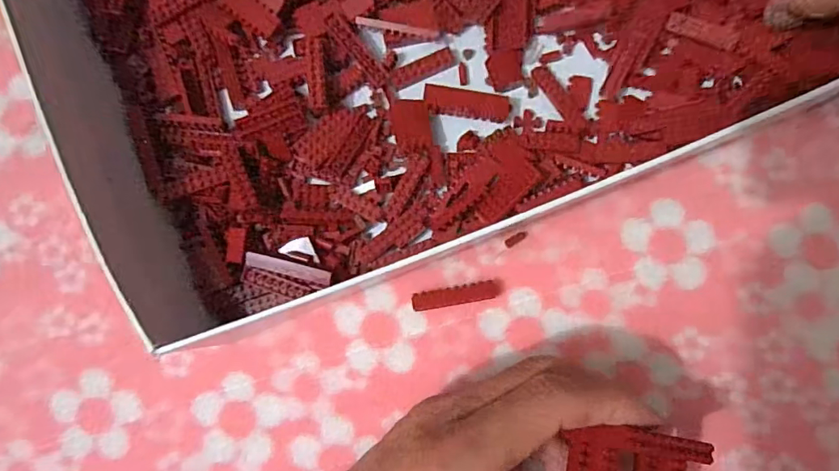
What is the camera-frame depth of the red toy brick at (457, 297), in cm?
23.8
